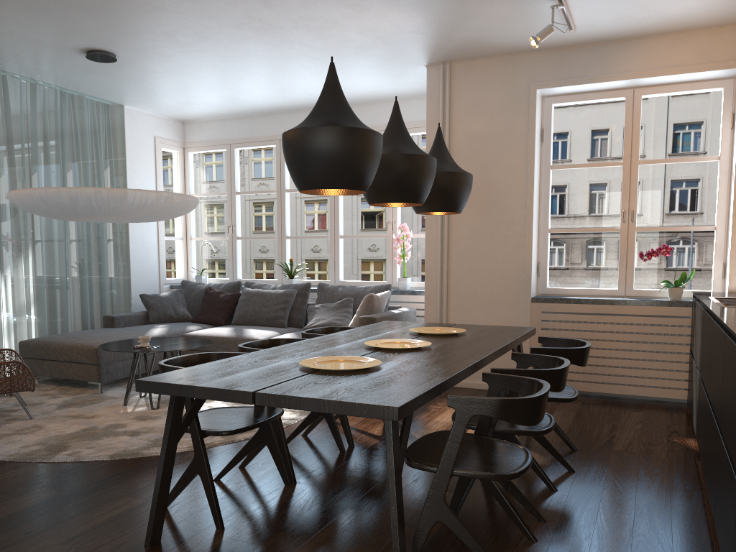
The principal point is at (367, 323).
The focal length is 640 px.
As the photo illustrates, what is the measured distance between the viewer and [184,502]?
117 inches

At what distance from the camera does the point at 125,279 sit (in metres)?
7.03

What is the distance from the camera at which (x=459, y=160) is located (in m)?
5.44

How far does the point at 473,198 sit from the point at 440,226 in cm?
36

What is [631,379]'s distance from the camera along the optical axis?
5032mm

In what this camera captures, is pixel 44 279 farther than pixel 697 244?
No

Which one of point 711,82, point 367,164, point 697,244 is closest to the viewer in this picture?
point 367,164

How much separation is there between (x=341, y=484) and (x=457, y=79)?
3.72 meters

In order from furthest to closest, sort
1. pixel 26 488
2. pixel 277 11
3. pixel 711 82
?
pixel 711 82, pixel 277 11, pixel 26 488

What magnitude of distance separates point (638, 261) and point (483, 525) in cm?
5343

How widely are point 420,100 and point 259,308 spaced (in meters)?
2.69

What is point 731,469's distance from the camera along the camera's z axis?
7.02 ft

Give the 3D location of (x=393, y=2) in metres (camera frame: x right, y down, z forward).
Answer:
(0.17, -2.08, 4.12)

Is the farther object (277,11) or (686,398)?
(686,398)

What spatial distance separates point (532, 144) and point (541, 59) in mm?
670

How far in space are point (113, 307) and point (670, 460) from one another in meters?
5.63

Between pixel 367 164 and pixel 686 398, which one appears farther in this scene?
pixel 686 398

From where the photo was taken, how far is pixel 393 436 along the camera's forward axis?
2135mm

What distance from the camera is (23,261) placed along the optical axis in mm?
5885

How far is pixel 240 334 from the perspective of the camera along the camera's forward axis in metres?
5.97

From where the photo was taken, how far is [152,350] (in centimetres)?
461

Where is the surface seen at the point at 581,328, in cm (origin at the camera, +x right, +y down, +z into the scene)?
(173, 4, 515)

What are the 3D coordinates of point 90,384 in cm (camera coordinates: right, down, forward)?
(-249, 55, 569)
